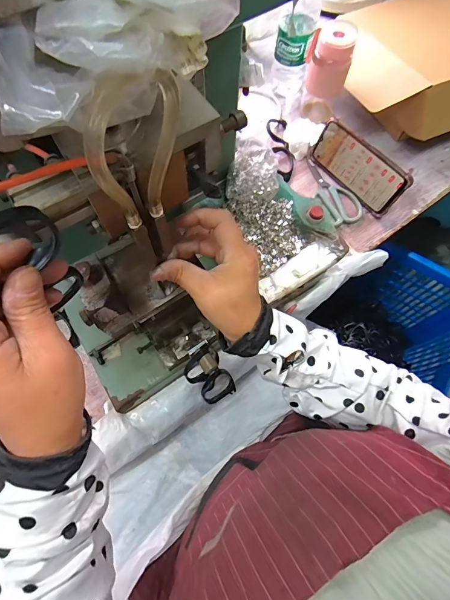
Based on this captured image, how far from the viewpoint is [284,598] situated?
0.218 m

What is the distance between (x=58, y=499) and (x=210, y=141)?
23.2 cm

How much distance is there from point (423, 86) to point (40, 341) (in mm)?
657

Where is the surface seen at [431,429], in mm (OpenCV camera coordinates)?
(165, 102, 288)

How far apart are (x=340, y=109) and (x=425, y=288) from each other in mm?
621

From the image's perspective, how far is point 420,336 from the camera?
1180 millimetres

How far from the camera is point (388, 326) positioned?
123.0cm

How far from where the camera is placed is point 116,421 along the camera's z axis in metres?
0.423

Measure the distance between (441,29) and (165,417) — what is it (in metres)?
1.131

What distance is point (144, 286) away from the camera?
0.308 meters

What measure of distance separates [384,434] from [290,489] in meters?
0.091

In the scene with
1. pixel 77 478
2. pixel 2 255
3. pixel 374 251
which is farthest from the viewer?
pixel 374 251

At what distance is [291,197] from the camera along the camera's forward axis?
485 millimetres

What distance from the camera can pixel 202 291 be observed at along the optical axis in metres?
0.277

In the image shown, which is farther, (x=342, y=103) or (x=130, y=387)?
(x=342, y=103)

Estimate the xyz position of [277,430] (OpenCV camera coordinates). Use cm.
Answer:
(8.0, 19.7, 53.9)

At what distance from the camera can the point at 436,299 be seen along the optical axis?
1002 mm

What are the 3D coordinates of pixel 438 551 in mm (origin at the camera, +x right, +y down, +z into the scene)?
(121, 141, 209)

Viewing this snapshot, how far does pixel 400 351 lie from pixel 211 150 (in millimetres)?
1207

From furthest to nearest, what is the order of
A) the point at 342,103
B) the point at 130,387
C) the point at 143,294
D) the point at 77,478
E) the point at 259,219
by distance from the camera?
1. the point at 342,103
2. the point at 259,219
3. the point at 130,387
4. the point at 143,294
5. the point at 77,478

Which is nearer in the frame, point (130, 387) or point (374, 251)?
point (130, 387)

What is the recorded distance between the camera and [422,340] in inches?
46.24

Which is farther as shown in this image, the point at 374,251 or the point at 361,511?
the point at 374,251
